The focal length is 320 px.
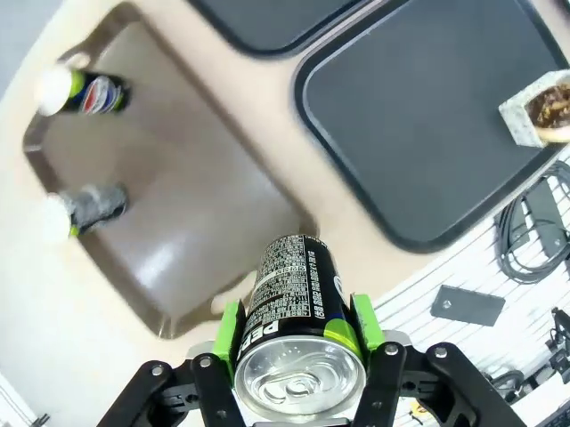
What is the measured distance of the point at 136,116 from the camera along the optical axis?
0.358 metres

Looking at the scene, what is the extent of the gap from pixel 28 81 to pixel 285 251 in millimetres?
510

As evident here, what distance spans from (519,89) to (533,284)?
0.415 meters

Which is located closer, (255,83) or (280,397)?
(280,397)

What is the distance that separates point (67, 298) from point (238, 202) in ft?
1.240

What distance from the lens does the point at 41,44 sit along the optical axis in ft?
1.134

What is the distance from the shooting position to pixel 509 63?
0.283m

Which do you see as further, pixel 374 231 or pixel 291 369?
pixel 374 231

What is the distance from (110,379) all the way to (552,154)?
0.814 meters

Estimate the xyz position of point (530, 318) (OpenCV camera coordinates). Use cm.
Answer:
(51.9, 21.2, 51.9)

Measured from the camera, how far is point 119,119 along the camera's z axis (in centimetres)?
36.2

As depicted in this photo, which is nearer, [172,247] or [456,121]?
[456,121]

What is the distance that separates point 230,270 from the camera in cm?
40.0

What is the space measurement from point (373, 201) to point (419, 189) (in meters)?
0.056

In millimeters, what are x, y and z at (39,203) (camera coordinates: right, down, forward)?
(-399, -24, 419)

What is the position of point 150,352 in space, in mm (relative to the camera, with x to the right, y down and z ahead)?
(-220, 221, 467)

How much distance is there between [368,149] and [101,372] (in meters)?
0.616

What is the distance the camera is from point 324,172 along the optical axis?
1.158 feet

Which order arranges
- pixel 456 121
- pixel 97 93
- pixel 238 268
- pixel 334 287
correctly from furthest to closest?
pixel 238 268, pixel 456 121, pixel 97 93, pixel 334 287

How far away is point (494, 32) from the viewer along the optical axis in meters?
0.276

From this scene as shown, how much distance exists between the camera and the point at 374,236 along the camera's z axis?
1.197 ft

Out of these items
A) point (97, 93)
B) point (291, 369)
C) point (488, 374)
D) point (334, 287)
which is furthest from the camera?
point (488, 374)

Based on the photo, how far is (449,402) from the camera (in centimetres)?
8.6
